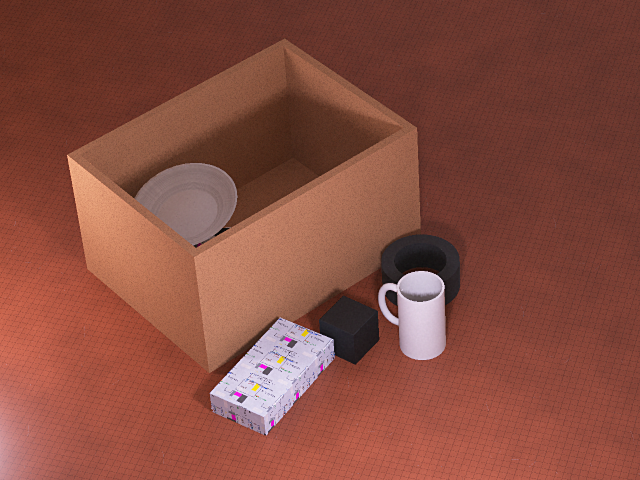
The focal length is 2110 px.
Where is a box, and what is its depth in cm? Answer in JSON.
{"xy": [272, 376], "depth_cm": 289.9}
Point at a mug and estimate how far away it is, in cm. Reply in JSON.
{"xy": [418, 314], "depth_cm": 290.2}
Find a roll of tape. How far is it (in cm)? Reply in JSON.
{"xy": [421, 256], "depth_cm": 309.1}
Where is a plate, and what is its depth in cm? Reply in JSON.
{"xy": [191, 199], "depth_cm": 307.5}
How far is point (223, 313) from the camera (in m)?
2.92
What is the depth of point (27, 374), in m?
2.98
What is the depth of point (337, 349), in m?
2.96
